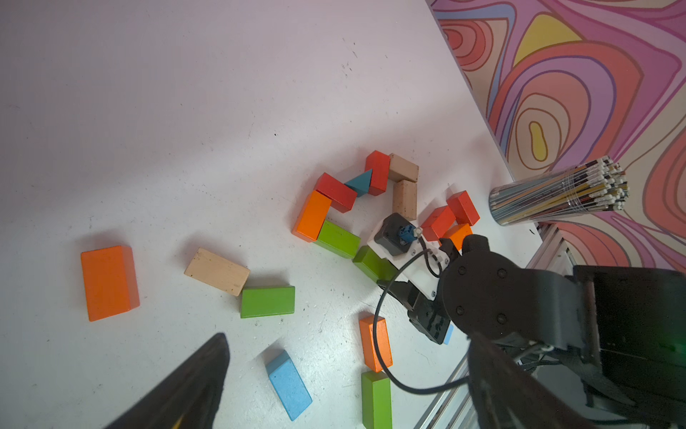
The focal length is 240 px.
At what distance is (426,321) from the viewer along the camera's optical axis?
0.267 metres

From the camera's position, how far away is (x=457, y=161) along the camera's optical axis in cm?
50.5

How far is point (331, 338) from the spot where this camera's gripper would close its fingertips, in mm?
260

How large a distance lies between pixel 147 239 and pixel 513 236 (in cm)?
65.8

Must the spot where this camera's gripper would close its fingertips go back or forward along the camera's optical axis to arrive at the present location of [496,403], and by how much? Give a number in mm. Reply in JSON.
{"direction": "back", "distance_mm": 17}

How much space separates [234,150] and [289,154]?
73 mm

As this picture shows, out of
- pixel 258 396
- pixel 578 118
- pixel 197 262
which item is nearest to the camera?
pixel 197 262

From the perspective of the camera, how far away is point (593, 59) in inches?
17.66

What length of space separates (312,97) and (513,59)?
0.486 metres

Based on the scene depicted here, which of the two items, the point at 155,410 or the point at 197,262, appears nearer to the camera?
the point at 155,410

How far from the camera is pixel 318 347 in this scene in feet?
1.049

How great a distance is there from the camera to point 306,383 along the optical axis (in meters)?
0.305

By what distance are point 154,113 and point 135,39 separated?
92mm

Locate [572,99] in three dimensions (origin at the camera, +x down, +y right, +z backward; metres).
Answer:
(-0.215, 0.471, -0.494)

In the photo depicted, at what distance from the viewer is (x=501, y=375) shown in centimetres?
7.4

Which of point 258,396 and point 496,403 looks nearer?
point 496,403

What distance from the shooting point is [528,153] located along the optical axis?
599 millimetres

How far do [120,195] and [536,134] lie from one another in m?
0.780

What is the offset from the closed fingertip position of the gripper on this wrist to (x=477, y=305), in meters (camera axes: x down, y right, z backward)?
(0.016, 0.100, -0.085)

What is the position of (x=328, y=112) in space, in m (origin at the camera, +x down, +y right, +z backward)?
(-0.151, -0.026, -0.392)

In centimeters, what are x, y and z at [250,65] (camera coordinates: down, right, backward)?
(-19.8, -13.7, -34.9)

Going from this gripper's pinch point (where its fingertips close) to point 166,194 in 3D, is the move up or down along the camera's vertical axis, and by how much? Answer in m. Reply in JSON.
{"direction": "up", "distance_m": 0.068}

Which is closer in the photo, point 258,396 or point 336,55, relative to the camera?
point 258,396

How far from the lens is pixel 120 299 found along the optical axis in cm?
22.4

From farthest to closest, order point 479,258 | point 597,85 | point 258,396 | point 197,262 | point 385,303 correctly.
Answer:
point 597,85 > point 385,303 > point 258,396 > point 197,262 > point 479,258

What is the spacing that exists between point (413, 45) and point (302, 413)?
2.088 feet

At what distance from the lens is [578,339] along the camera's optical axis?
157mm
